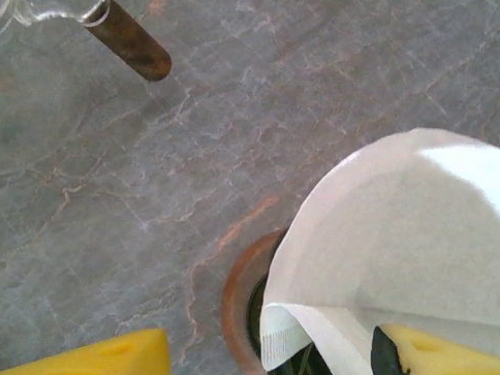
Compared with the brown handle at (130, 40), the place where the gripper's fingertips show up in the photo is lower.
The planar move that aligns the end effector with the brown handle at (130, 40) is 3.0 inches to the left and 2.1 inches up.
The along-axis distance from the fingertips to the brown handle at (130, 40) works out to 6.4 inches.
